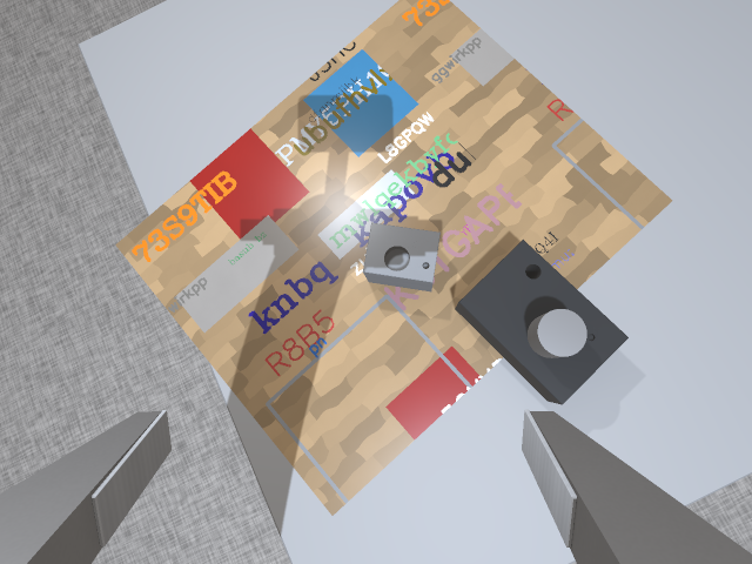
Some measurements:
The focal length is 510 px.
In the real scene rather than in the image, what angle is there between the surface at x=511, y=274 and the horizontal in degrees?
0 degrees
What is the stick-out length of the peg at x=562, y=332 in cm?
3.9 centimeters
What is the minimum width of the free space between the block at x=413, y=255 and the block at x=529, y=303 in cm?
2.8 centimeters
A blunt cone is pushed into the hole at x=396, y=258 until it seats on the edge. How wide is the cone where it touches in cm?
2.3 centimeters
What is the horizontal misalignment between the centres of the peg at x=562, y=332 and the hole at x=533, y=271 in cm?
5.7 centimeters
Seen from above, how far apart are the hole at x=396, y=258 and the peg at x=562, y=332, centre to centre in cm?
14.8 centimeters
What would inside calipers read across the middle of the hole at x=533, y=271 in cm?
1.4 centimeters
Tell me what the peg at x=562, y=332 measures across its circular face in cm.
3.7 centimeters
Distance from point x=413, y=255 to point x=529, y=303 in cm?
10.9 centimeters
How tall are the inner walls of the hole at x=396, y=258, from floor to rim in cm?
1.2 centimeters
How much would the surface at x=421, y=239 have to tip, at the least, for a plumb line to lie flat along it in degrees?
90 degrees
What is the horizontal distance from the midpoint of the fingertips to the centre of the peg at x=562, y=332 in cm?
13.8 centimeters
